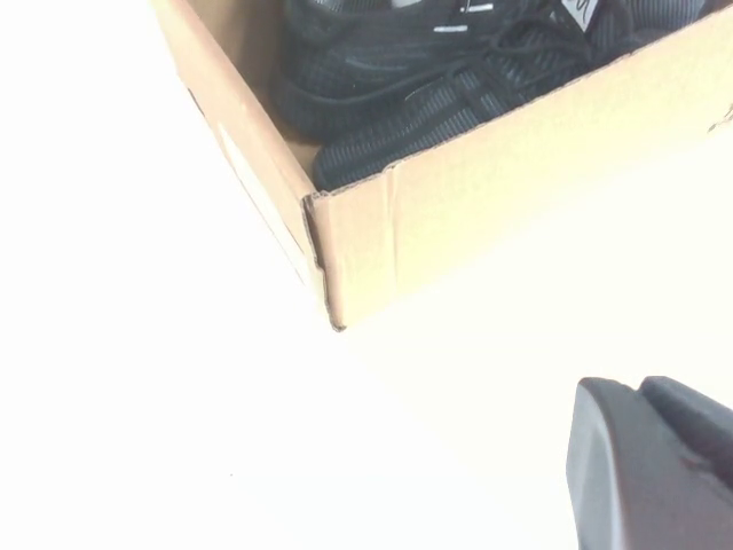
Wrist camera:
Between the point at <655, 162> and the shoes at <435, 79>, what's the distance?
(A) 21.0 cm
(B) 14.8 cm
(B)
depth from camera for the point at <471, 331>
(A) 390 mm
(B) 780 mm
(A)
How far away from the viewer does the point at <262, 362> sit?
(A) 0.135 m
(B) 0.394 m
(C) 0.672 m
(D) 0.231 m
(B)
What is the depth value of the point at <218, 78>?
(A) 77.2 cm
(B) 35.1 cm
(B)
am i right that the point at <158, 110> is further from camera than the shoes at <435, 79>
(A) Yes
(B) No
(A)
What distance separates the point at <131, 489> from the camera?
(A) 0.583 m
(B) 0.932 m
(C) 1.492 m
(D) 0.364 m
(D)
